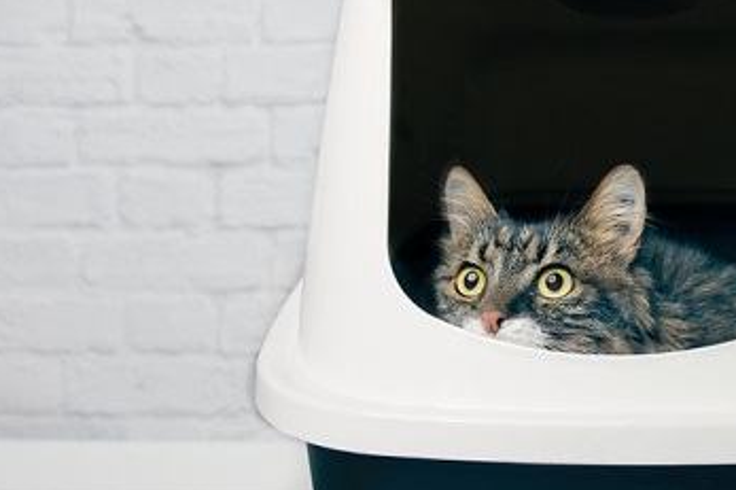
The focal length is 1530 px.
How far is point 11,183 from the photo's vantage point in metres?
1.93

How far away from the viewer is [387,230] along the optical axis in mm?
1072

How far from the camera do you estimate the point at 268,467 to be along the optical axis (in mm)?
1918

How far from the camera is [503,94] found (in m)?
1.15

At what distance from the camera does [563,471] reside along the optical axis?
1.01m

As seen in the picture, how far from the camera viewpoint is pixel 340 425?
104 cm

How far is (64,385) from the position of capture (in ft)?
6.36

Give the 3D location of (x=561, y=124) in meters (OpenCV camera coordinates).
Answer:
(0.15, -0.09, 1.16)

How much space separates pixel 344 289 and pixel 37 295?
0.95 m

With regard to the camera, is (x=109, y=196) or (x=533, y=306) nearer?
(x=533, y=306)

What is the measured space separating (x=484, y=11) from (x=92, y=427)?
0.98 meters

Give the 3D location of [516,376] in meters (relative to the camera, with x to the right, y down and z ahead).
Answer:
(0.10, 0.09, 1.01)

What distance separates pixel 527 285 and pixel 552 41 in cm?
19

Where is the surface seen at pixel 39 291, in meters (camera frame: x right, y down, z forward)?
(-0.41, 0.06, 1.94)

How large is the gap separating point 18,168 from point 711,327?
108 cm

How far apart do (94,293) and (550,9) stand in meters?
0.93

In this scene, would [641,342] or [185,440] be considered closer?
[641,342]

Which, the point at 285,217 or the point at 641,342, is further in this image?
the point at 285,217

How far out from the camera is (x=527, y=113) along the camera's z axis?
1.16 m

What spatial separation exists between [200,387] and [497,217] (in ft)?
2.87

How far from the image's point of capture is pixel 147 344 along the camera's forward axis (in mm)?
1926
